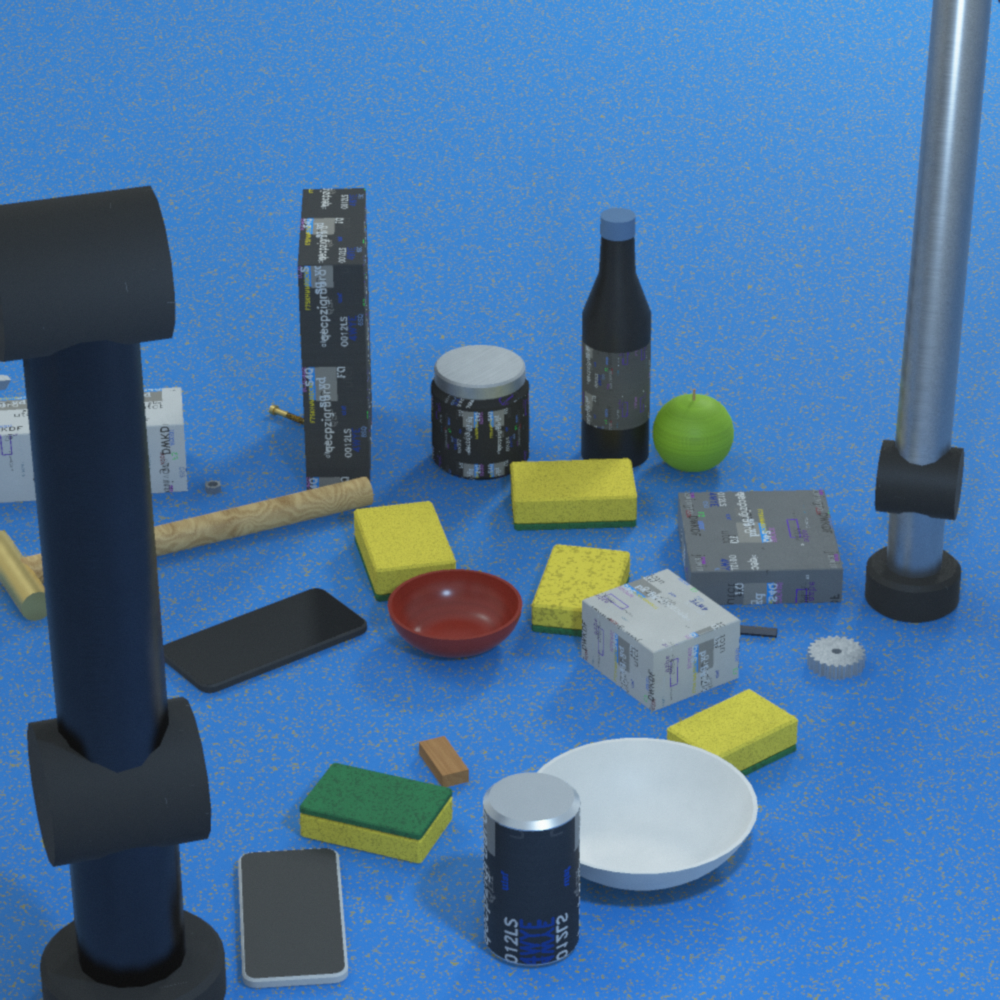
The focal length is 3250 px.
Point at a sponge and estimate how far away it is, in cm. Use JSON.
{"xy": [400, 544], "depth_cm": 267.2}
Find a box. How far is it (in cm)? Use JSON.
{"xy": [760, 547], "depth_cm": 266.1}
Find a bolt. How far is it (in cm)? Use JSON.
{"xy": [285, 414], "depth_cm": 292.1}
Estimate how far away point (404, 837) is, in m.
2.334
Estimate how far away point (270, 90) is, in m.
3.589
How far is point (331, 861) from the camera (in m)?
2.331
